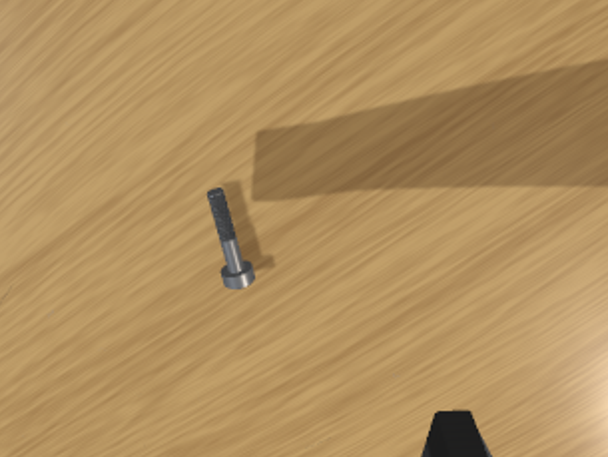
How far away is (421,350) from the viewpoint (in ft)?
0.580

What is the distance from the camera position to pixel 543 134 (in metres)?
0.153

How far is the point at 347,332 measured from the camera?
172mm

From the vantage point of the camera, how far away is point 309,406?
0.182 metres

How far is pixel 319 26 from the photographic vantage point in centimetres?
13.9

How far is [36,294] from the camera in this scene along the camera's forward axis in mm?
160

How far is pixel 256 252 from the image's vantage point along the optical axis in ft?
0.526

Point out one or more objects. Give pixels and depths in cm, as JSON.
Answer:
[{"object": "bolt", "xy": [230, 246], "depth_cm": 15.3}]
